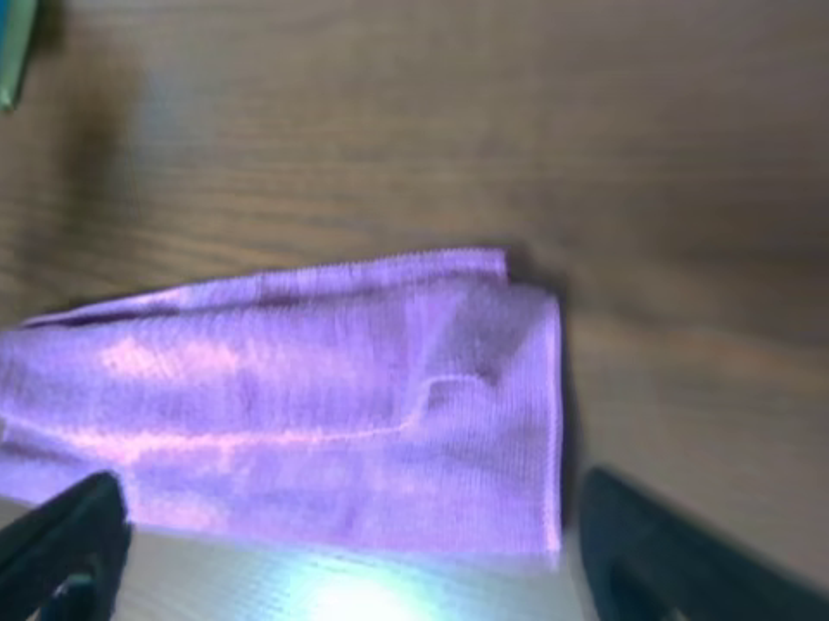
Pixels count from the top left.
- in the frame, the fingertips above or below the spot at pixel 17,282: Below
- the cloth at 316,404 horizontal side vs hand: Left
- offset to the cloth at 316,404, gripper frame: 1.1 cm left, 7.3 cm down and 13.9 cm forward
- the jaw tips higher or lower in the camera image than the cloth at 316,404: Lower
